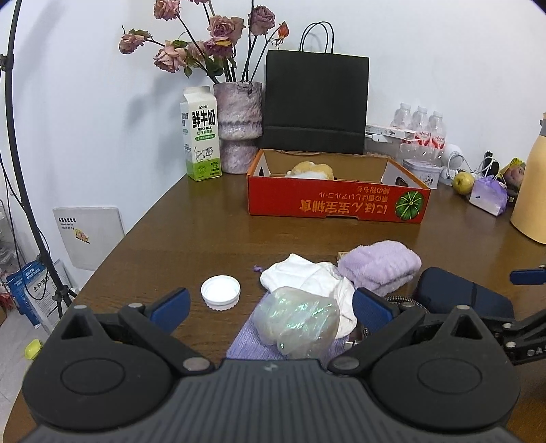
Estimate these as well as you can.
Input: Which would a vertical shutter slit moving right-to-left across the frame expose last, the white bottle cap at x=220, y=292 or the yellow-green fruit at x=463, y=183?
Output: The white bottle cap.
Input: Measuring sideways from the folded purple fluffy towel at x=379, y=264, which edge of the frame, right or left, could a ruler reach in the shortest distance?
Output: Right.
